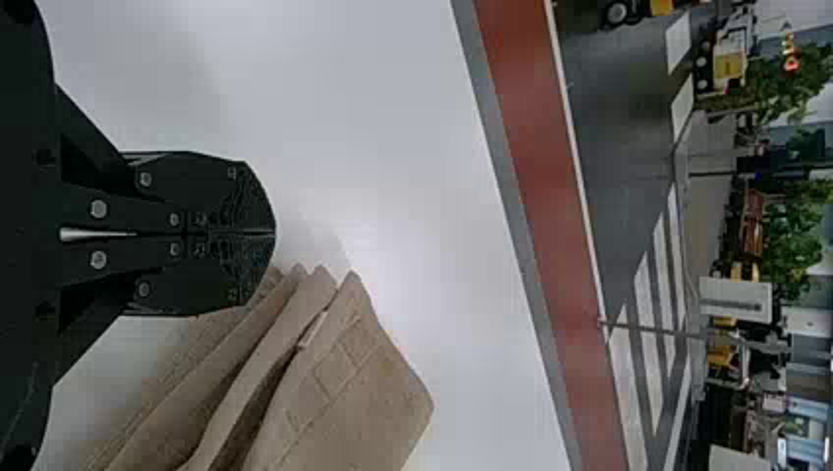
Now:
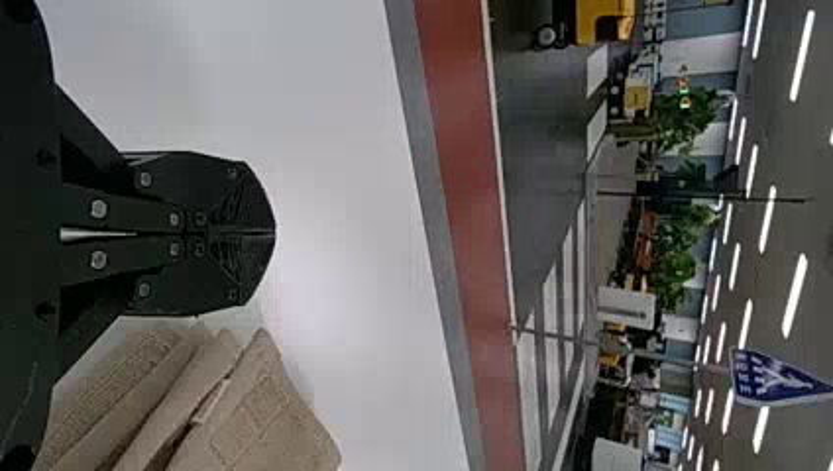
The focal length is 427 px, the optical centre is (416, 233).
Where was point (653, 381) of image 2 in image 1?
[777, 383]
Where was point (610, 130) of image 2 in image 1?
[699, 106]
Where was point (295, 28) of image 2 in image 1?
[362, 6]
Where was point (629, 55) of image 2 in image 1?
[716, 21]
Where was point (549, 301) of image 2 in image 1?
[642, 294]
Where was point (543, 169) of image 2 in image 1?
[624, 154]
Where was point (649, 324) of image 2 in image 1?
[766, 317]
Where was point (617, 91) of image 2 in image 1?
[705, 62]
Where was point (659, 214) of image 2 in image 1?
[768, 194]
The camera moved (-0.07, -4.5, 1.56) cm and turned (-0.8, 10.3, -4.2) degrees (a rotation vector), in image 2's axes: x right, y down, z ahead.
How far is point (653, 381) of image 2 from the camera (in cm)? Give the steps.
Same point in image 1: (777, 383)
Lens distortion: small
Without the rotation = (777, 383) rotated by (0.8, -10.3, 4.2) degrees = (651, 380)
Parallax in x = 651 − 653 = -2 px, too small to triangulate
Depth ≈ 910.9 cm
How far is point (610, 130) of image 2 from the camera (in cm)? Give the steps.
Same point in image 1: (699, 106)
Lens distortion: small
Without the rotation = (699, 106) rotated by (0.8, -10.3, 4.2) degrees = (608, 128)
Parallax in x = 608 − 610 = -2 px, too small to triangulate
Depth ≈ 774.2 cm
